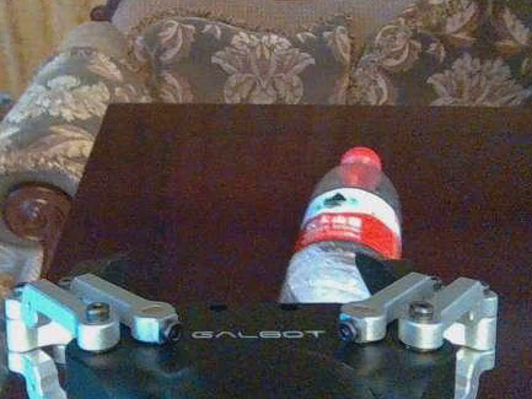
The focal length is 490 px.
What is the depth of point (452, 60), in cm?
146.0
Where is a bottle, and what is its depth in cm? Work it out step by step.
Position in the image: (352, 216)
Opposite edges: (303, 218), (400, 248)
Size in the image = √((400 - 303)² + (248 - 218)²) = 102 px
Actual size ≈ 6.1 cm
Distance = focal length · actual size / size in the image = 490 · 6.1 / 102 = 29.3 cm
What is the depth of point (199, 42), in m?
1.43
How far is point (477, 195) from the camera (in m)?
0.42
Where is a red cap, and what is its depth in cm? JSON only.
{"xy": [356, 155], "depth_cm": 38.0}
